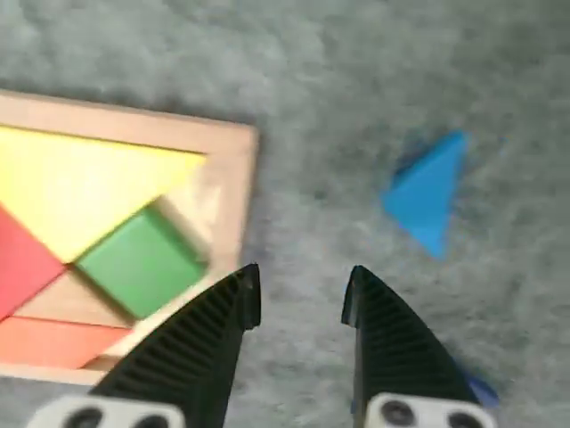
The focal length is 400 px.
- viewer distance to the spot at <370, 25>: 5.0 inches
- the spot at <318, 371> depth from viewpoint: 7.3 inches
- camera depth of the spot at <51, 13>: 5.0 inches
- depth reading for the spot at <219, 133>: 5.2 inches
- the spot at <340, 96> range from camera: 5.3 inches
- the spot at <169, 156> range from camera: 5.3 inches
- sensor-to-spot at <19, 26> distance: 5.1 inches
